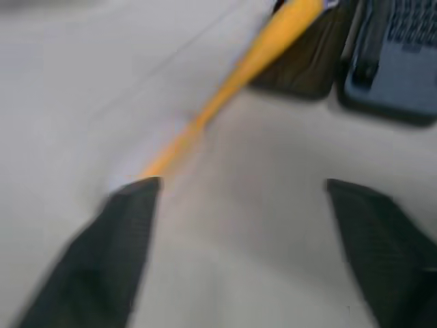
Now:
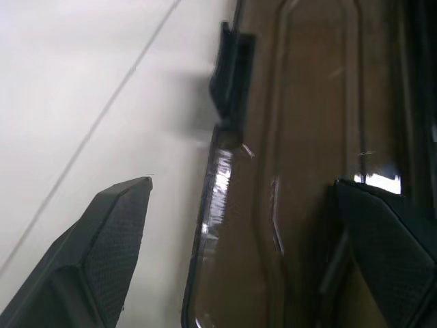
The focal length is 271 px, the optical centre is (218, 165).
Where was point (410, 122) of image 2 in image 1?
[352, 25]
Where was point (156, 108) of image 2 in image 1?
[249, 14]
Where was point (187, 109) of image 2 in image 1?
[262, 16]
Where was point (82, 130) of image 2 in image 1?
[213, 17]
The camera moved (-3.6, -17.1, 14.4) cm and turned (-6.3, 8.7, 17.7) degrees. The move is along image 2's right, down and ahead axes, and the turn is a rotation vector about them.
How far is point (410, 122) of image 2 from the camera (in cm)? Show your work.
Match in image 1: (352, 25)
Lens distortion: small
Without the rotation = (352, 25) rotated by (6.3, -8.7, -17.7) degrees = (259, -36)
Disparity in y = -36 - 122 = -158 px
Pixels from centre = -36 - 165 = -201 px
Depth = (focal length * move down - pixels from centre * move ahead) / disparity = (271 * (-17.1) - (-201) * 14.4) / (-158) = (-4634.1 - (-2894.4)) / (-158) = -1739.7 / (-158) = 11.0 cm
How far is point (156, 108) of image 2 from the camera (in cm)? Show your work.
Match in image 1: (249, 14)
Lens distortion: small
Without the rotation = (249, 14) rotated by (6.3, -8.7, -17.7) degrees = (153, -25)
Disparity in y = -25 - 108 = -133 px
Pixels from centre = -25 - 165 = -190 px
Depth = (focal length * move down - pixels from centre * move ahead) / disparity = (271 * (-17.1) - (-190) * 14.4) / (-133) = (-4634.1 - (-2736)) / (-133) = -1898.1 / (-133) = 14.3 cm
